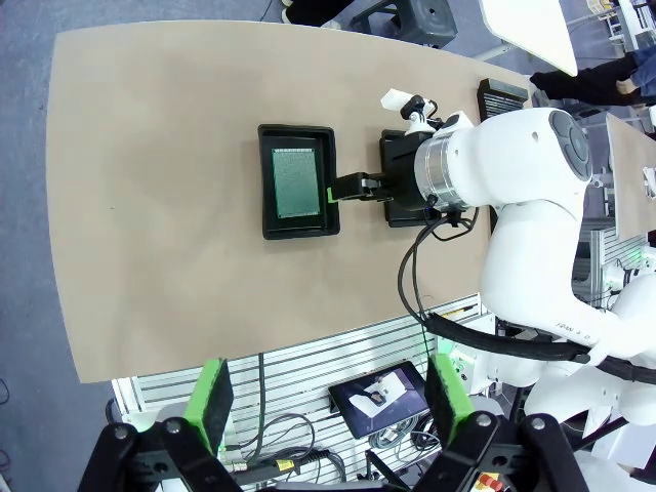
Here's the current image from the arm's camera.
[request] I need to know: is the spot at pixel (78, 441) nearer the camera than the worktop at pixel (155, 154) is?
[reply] Nope
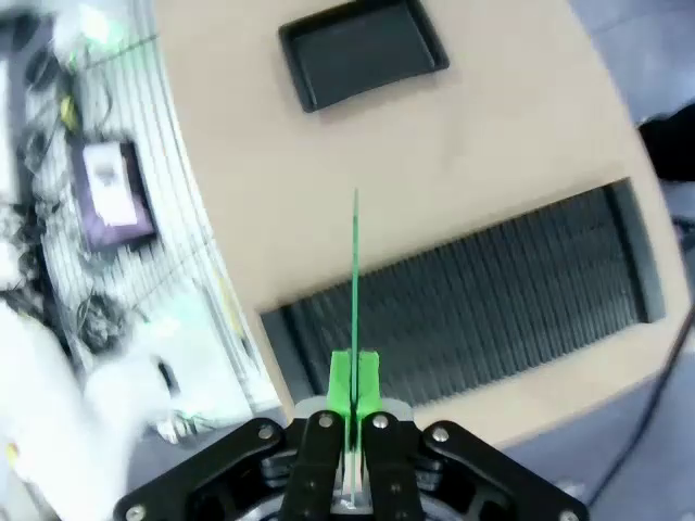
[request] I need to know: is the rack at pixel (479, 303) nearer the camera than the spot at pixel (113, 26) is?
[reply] Yep
